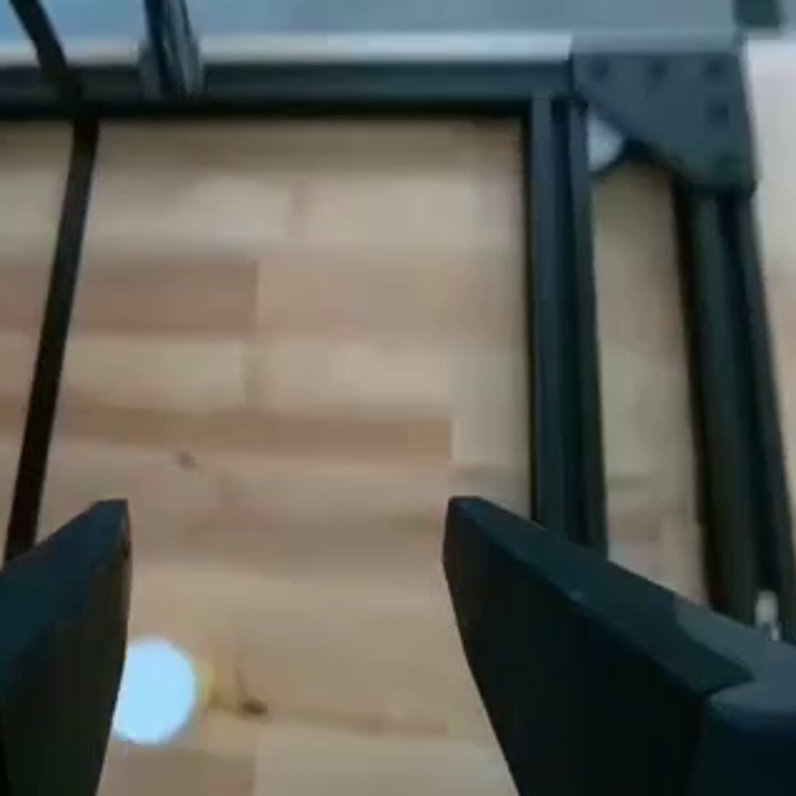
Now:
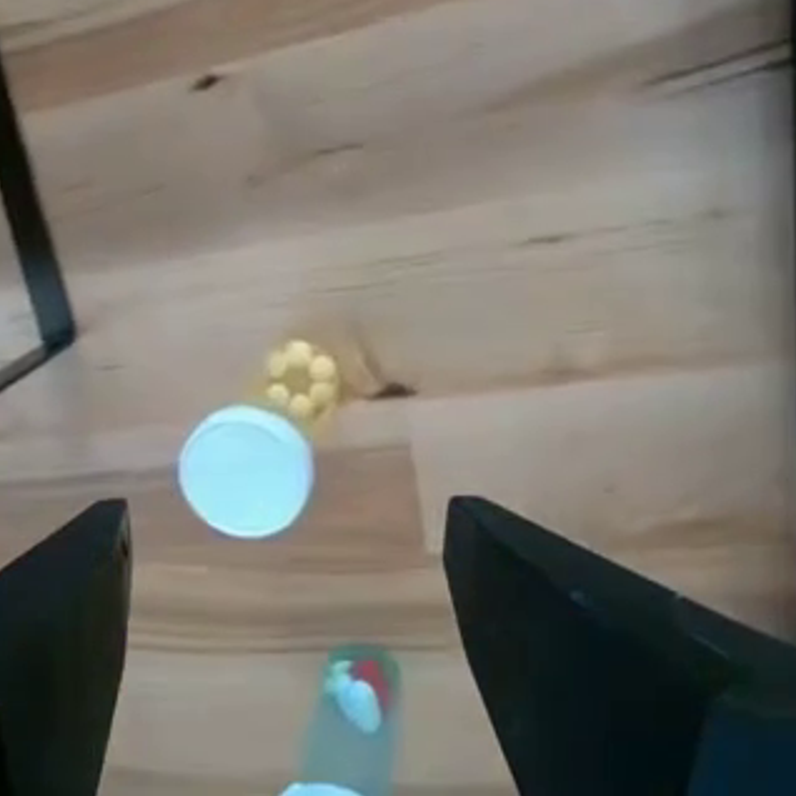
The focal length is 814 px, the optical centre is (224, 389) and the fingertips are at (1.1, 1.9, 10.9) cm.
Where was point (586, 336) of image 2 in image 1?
[397, 696]
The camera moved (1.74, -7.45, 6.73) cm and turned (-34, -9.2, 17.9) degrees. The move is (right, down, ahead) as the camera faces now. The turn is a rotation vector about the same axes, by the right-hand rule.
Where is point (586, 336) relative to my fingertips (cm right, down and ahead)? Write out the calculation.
Match in image 1: (397, 696)
Lens distortion: small
With the camera's turn undone = (397, 696) rotated by (34, 9.2, -17.9) degrees = (549, 113)
Parallax in y = 113 - 336 = -223 px
Pixels from centre = 113 - 389 = -276 px
Depth = (focal length × move down - pixels from centre × move ahead) / parallax = (814 × (-7.45) - (-276) × 6.73) / (-223) = (-6064.3 - (-1857.48)) / (-223) = -4206.82 / (-223) = 18.9 cm
Right of the camera = (x - centre x) × depth / focal length = (586 - 224) × 18.9 / 814 = 8.4 cm
Down from the camera = (y - centre y) × depth / focal length = (336 - 389) × 18.9 / 814 = -1.2 cm
Offset = (right, down, depth) - fingertips = (8.4, -1.2, 18.9) - (1.1, 1.9, 10.9) = (7.3, -3.1, 8.0) cm
Between the fingers? no
